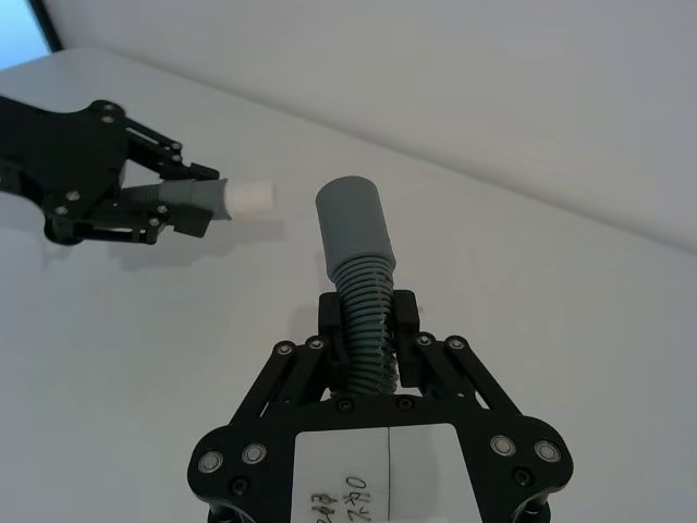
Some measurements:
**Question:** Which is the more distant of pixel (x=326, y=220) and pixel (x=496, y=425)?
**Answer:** pixel (x=326, y=220)

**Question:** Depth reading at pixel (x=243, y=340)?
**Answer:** around 9.9 inches

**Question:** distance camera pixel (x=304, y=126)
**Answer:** around 15.1 inches

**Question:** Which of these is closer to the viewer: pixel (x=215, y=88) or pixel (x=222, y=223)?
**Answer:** pixel (x=222, y=223)

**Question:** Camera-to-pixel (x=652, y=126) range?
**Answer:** around 11.1 inches

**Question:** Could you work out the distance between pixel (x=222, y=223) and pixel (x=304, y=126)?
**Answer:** around 5.1 inches

